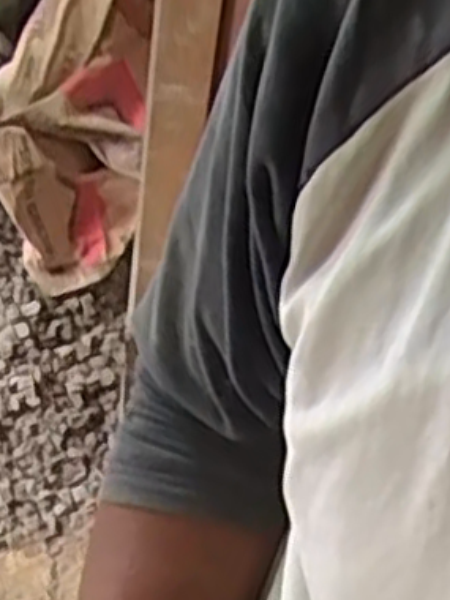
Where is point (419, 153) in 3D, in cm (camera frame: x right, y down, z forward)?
(4.9, -3.6, 27.8)

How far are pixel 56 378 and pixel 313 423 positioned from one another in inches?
53.74

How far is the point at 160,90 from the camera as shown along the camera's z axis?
3.696 feet

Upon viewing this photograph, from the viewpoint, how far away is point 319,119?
291 millimetres

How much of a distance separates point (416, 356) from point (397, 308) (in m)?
0.014

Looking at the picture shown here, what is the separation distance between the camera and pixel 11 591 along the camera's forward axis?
5.073 feet

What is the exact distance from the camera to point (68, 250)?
1667 mm

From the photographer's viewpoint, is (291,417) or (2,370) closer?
(291,417)

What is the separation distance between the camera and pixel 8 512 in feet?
5.212

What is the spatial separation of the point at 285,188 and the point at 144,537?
7.60 inches

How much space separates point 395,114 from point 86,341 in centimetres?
142.6

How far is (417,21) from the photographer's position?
0.271m

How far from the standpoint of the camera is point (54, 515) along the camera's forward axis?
1.594m

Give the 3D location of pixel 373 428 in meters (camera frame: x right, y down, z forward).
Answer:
(0.041, 0.035, 0.290)

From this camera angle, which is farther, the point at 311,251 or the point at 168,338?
the point at 168,338

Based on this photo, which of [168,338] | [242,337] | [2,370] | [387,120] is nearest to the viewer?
[387,120]

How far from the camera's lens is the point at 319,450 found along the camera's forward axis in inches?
12.30

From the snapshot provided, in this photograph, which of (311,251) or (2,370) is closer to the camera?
(311,251)

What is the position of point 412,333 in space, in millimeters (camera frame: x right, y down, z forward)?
(48, 9, 277)

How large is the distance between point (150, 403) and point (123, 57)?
131.7cm

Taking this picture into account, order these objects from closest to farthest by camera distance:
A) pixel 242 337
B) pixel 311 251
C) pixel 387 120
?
1. pixel 387 120
2. pixel 311 251
3. pixel 242 337

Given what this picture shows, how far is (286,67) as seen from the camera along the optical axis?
0.970ft

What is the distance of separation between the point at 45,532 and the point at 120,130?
25.40 inches
